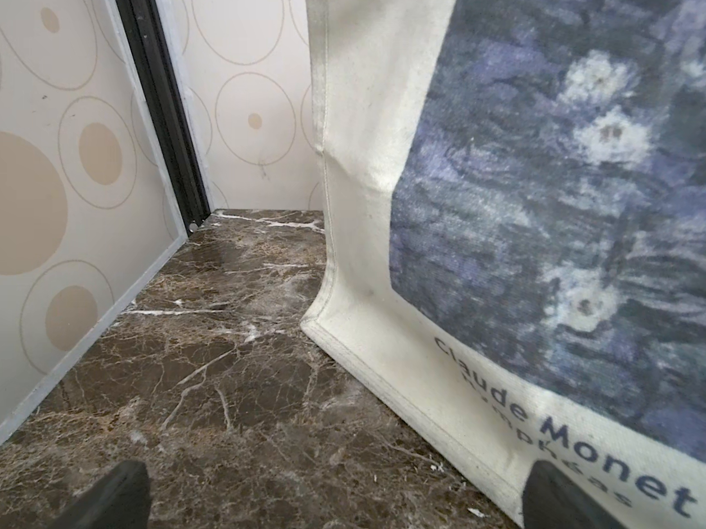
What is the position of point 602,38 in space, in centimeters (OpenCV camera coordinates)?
(8.5, -7.2, 13.4)

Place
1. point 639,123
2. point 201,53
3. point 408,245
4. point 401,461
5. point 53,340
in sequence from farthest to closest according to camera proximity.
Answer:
point 201,53
point 53,340
point 401,461
point 408,245
point 639,123

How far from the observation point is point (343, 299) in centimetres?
29.0

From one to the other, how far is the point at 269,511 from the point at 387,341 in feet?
0.377

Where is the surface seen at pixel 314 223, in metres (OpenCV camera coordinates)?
(-0.047, -0.045, 0.446)

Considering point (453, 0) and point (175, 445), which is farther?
point (175, 445)

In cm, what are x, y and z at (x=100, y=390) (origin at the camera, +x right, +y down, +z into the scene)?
(-18.3, 8.5, 26.2)

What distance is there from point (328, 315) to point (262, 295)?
7.7cm

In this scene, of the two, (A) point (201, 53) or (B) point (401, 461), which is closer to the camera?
(B) point (401, 461)

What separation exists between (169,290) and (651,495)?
1.175 feet

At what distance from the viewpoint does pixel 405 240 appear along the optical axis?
0.623 feet

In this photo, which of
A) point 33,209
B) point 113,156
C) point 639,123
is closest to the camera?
point 639,123

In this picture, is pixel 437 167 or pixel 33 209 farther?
pixel 33 209

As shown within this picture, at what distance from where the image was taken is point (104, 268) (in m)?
0.390

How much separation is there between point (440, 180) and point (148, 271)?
40.9cm

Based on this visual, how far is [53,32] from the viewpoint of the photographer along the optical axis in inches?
12.78

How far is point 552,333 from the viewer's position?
154 mm

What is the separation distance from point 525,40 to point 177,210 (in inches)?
18.65

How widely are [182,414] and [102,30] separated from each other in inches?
14.87

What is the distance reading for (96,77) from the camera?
373 mm

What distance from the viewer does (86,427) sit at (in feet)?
0.781

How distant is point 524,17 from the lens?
143mm

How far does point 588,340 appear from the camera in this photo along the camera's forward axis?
0.146 m
